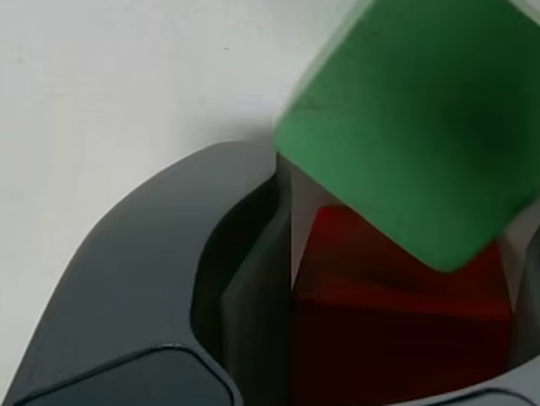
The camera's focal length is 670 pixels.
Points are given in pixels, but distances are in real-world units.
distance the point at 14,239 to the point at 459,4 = 133 mm.
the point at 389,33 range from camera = 91 mm.
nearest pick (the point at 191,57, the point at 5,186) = The point at 191,57.
